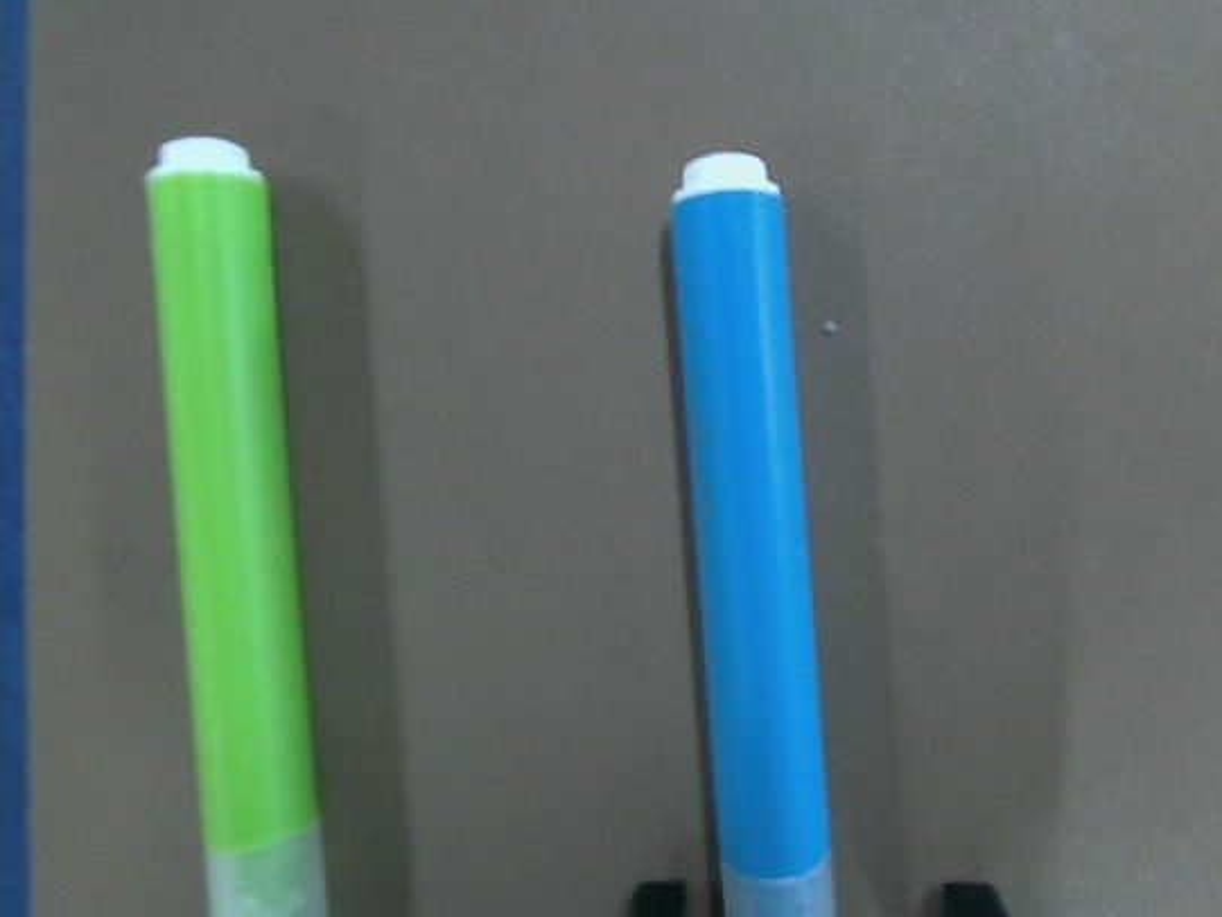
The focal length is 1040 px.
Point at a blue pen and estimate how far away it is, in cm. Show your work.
Position in the image: (730, 245)
Opposite edges: (696, 540), (804, 532)
Size in pixels = sqrt((804 - 696)**2 + (540 - 532)**2) = 108 px
True size ~ 1.5 cm
Distance = focal length * true size / size in pixels = 1040 * 1.5 / 108 = 14.4 cm
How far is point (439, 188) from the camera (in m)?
0.155
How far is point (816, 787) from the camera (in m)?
0.142
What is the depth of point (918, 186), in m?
0.154
